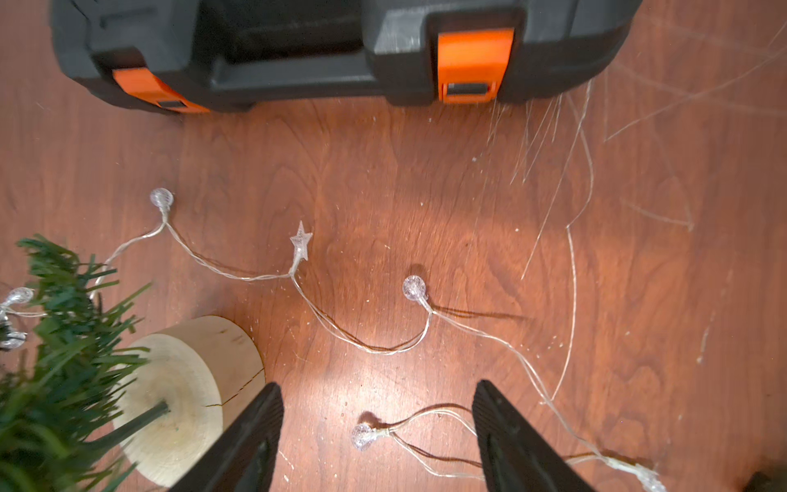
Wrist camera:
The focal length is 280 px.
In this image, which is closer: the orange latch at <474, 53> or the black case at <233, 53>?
the orange latch

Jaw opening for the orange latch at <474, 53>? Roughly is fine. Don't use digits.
three centimetres

